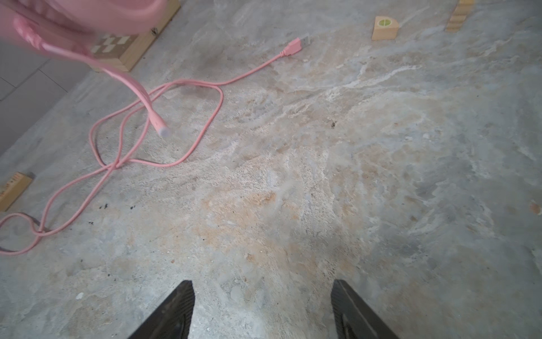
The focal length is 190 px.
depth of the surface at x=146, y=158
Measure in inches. Roughly 11.3 inches.
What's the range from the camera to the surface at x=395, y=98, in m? Roughly 0.228 metres.
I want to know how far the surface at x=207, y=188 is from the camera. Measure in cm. Roughly 23.7 centimetres.
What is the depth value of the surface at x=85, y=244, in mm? Roughly 246 millimetres.
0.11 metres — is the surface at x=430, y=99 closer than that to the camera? No.
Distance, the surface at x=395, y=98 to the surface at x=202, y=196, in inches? Roughly 10.2 inches.
